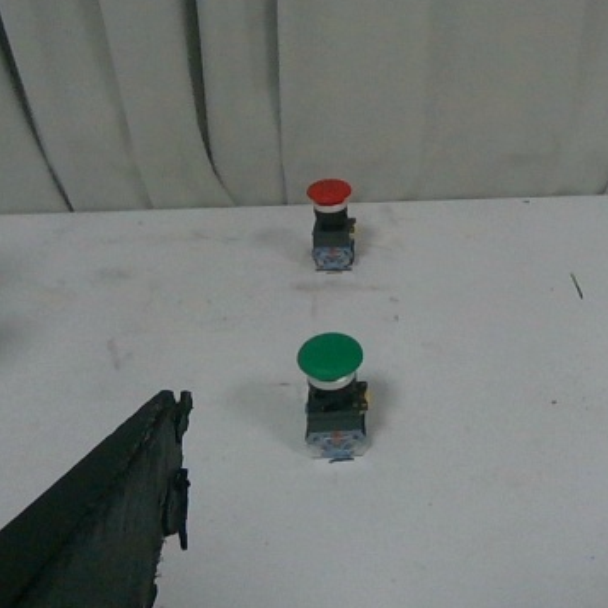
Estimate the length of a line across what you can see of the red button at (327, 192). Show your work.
True size: about 3.6 cm
Endpoints: (307, 192), (349, 192)
Size in the image = 349 - 307 = 42 px
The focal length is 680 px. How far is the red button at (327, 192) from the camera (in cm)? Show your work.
Depth = focal length * true size / size in the image = 680 * 3.6 / 42 = 58.3 cm
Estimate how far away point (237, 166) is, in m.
0.672
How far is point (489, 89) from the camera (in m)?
0.628
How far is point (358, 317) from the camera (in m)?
0.544
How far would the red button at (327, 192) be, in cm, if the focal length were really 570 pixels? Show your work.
Depth = focal length * true size / size in the image = 570 * 3.6 / 42 = 48.9 cm
